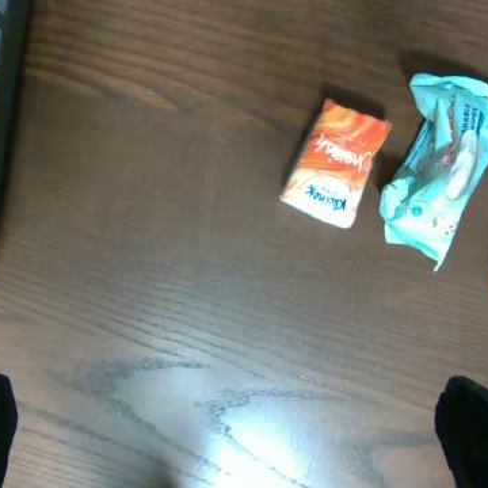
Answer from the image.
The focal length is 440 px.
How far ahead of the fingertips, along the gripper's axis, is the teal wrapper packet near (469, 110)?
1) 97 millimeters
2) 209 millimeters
2)

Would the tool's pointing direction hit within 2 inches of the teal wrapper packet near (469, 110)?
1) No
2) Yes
1)

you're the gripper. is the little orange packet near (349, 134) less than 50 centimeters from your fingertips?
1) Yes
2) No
1)

